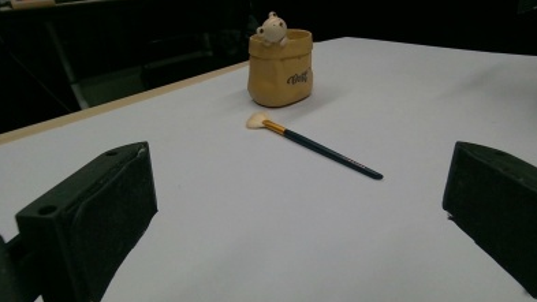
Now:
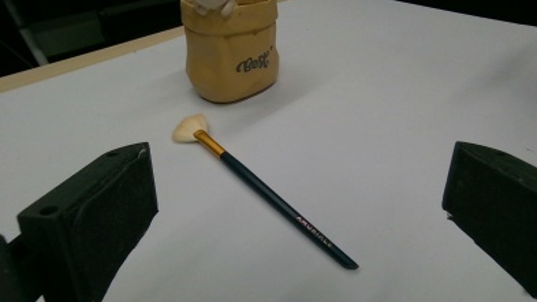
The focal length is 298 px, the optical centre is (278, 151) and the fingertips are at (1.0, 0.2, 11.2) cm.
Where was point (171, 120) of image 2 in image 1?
[242, 117]
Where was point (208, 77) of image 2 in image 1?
[267, 87]
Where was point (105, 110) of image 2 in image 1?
[192, 114]
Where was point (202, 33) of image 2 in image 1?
[266, 58]
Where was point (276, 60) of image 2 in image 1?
[311, 78]
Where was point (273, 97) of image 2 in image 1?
[310, 103]
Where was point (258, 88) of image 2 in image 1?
[300, 96]
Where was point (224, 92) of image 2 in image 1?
[278, 97]
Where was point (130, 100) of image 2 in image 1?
[208, 108]
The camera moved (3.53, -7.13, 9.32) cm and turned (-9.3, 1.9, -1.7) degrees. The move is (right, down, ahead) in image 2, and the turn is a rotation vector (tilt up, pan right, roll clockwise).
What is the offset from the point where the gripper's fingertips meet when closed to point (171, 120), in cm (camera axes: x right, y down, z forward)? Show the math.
In image 1: (242, 117)
Lens distortion: small
With the camera's turn undone = (242, 117) rotated by (9.3, -1.9, 1.7) degrees = (232, 65)
Shift in x = 232 - 171 = 61 px
Pixels from centre = 232 - 278 = -46 px
Depth = (focal length × move right - pixels from centre × move ahead) / shift = (298 × 3.53 - (-46) × 9.32) / 61 = (1051.94 - (-428.72)) / 61 = 1480.66 / 61 = 24.3 cm
Right of the camera = (x - centre x) × depth / focal length = (171 - 278) × 24.3 / 298 = -8.7 cm
Down from the camera = (y - centre y) × depth / focal length = (120 - 151) × 24.3 / 298 = -2.5 cm
From the fingertips = (right, down, depth) - fingertips = (-8.7, -2.5, 24.3) - (1.0, 0.2, 11.2) = (-9.7, -2.7, 13.1) cm
Between the fingers? no
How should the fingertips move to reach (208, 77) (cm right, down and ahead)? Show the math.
In image 1: (267, 87)
Lens distortion: small
With the camera's turn undone = (267, 87) rotated by (9.3, -1.9, 1.7) degrees = (259, 33)
Shift in x = 259 - 208 = 51 px
Pixels from centre = 259 - 278 = -19 px
Depth = (focal length × move right - pixels from centre × move ahead) / shift = (298 × 3.53 - (-19) × 9.32) / 51 = (1051.94 - (-177.08)) / 51 = 1229.02 / 51 = 24.1 cm
Right of the camera = (x - centre x) × depth / focal length = (208 - 278) × 24.1 / 298 = -5.7 cm
Down from the camera = (y - centre y) × depth / focal length = (77 - 151) × 24.1 / 298 = -6.0 cm
From the fingertips = (right, down, depth) - fingertips = (-5.7, -6.0, 24.1) - (1.0, 0.2, 11.2) = (-6.7, -6.2, 12.9) cm
Between the fingers? no
